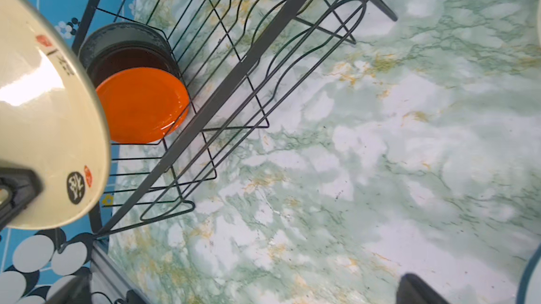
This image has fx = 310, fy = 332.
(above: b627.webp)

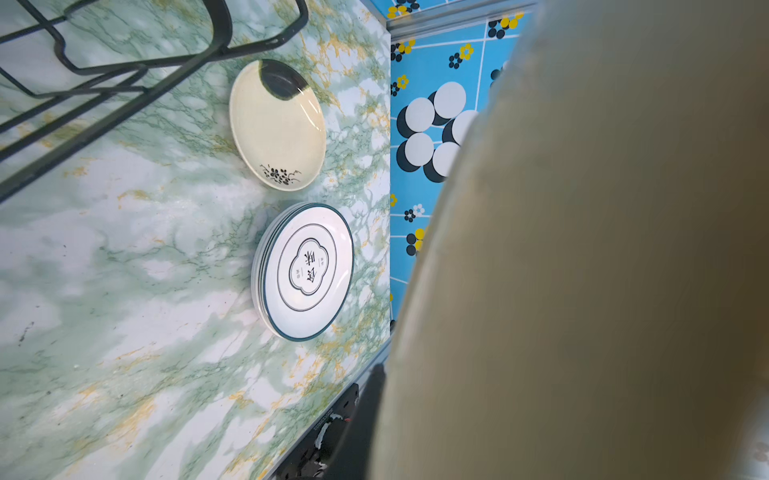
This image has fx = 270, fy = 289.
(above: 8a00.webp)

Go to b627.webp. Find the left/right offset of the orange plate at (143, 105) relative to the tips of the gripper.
The arm's lateral step to align the jaws with the orange plate at (143, 105) is 15.5 centimeters left.

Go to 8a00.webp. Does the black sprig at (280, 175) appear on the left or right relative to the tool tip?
For alignment with the black sprig at (280, 175), the direction of travel is left.

